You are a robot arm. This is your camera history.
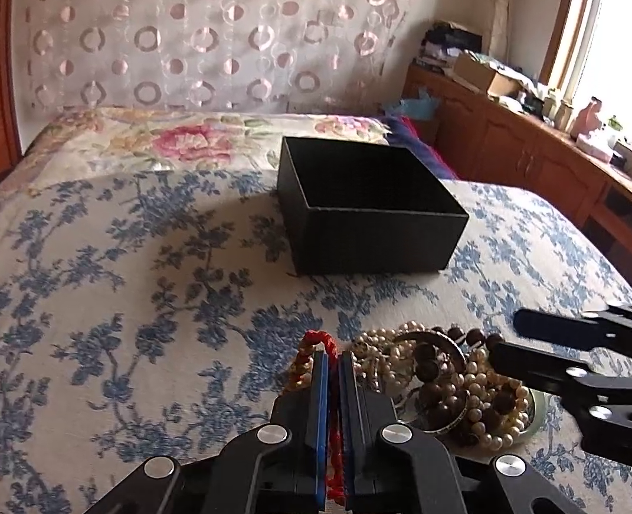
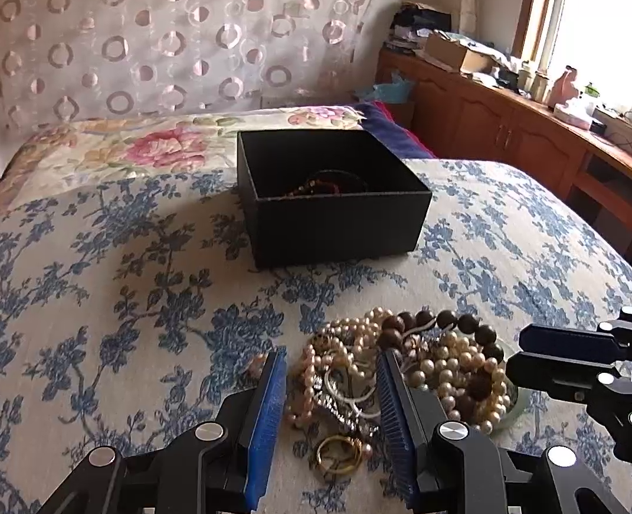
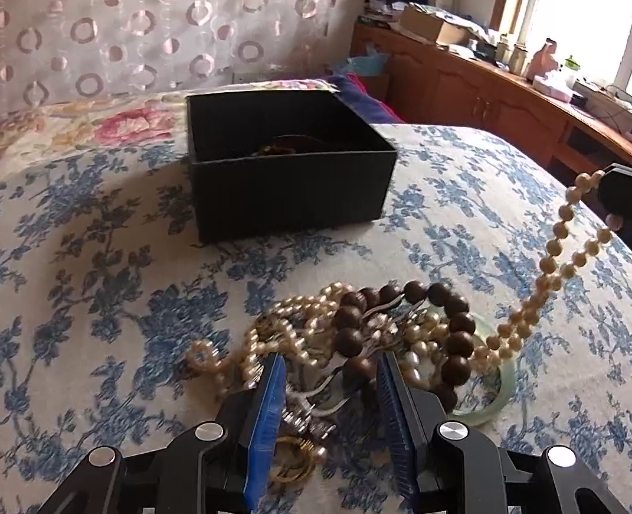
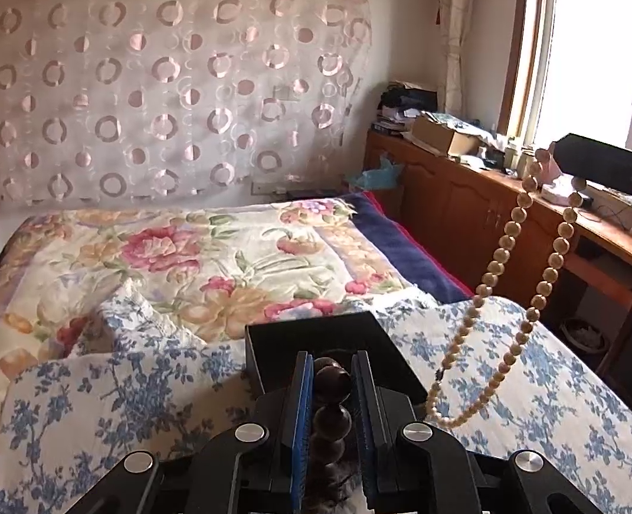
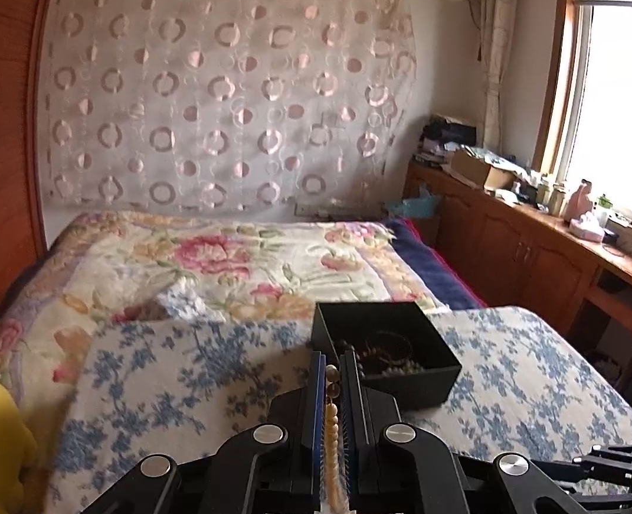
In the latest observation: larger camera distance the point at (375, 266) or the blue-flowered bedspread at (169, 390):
The point at (375, 266)
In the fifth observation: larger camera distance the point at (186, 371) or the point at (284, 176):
The point at (284, 176)
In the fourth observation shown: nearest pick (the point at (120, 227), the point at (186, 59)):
The point at (120, 227)
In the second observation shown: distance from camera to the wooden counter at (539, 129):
1.20 meters
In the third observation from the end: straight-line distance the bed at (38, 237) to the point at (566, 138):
1.45 meters
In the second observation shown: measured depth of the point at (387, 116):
1.44 meters
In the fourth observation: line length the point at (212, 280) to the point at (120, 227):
0.51 meters
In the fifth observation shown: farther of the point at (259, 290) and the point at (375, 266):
The point at (375, 266)
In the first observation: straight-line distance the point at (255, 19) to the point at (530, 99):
1.53 meters
